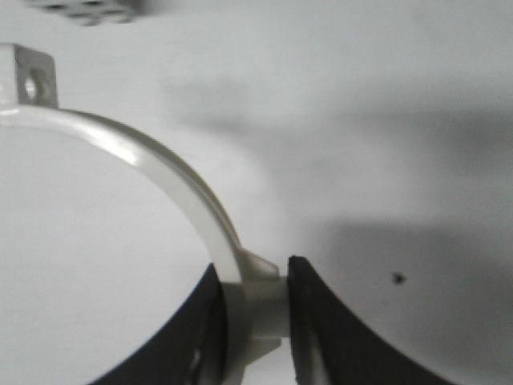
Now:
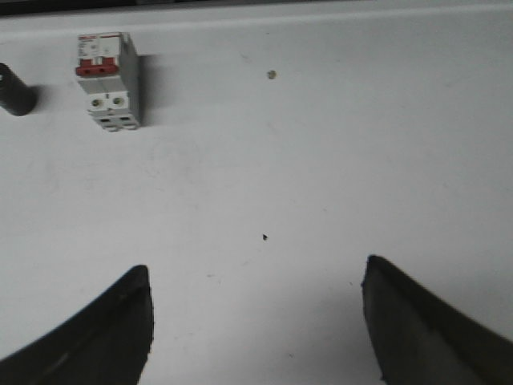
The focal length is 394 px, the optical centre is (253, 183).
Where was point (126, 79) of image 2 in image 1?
out of view
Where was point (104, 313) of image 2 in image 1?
on the gripper
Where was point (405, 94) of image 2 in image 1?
out of view
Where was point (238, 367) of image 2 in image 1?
out of view
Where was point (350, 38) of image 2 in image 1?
out of view
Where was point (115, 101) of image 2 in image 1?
out of view
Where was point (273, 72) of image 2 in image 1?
out of view
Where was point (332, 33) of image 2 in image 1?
out of view
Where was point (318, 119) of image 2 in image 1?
out of view
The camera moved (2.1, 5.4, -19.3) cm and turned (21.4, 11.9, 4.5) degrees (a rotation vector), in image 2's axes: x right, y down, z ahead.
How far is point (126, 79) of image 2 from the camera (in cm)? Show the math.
Same point in image 1: out of view, so can't triangulate
Estimated depth ≈ 34.0 cm
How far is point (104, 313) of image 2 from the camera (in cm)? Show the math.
Same point in image 1: it moves with the camera, so can't triangulate
Estimated depth ≈ 8.6 cm
